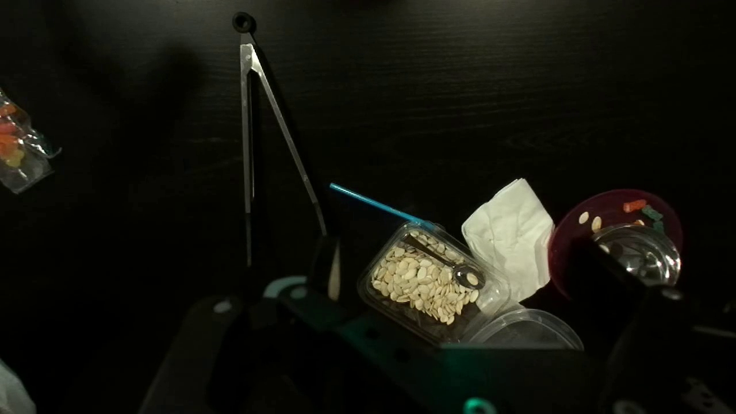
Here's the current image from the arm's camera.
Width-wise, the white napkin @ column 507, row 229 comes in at 10.6 centimetres.
